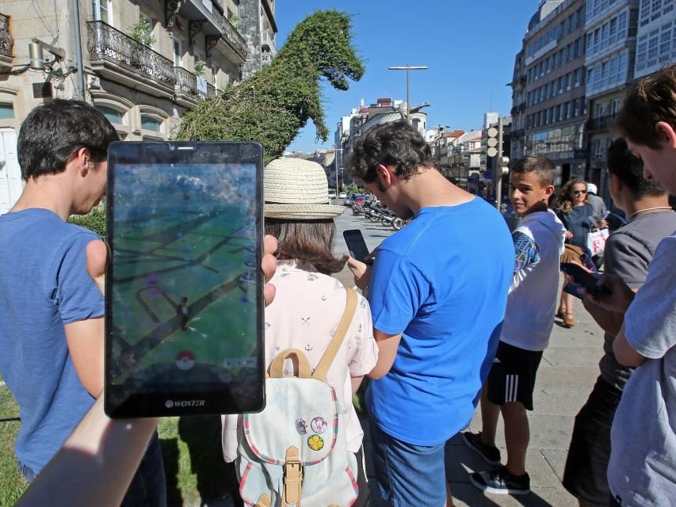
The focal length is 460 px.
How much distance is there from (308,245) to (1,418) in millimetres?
3481

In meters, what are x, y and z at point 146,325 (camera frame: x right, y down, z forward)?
(-0.42, 0.16, 1.03)

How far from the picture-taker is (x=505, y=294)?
208 cm

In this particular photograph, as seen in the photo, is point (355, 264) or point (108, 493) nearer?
point (108, 493)

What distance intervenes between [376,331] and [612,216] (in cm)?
458

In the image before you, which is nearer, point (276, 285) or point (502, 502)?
point (276, 285)

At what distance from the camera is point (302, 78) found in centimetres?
1918

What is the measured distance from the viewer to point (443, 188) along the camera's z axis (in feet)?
6.53

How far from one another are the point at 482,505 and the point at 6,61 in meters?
15.5

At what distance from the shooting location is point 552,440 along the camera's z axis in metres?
3.31

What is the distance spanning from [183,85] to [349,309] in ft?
64.0

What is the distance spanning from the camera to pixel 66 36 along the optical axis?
41.3 feet

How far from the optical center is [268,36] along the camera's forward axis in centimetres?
3887

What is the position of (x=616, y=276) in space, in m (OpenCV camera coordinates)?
(1.04, 0.09, 1.73)

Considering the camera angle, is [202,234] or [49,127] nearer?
[202,234]

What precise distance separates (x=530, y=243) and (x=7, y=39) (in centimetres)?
1534

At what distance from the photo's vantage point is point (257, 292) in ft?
3.60

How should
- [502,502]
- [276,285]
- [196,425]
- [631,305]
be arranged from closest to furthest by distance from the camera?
[631,305] < [276,285] < [502,502] < [196,425]

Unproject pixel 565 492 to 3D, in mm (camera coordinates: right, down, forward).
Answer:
(1353, 1421, 2746)

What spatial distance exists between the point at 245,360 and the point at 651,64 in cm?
4139

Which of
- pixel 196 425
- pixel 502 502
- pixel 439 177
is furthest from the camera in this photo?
pixel 196 425

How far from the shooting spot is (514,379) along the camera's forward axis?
2681 millimetres

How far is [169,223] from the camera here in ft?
3.57
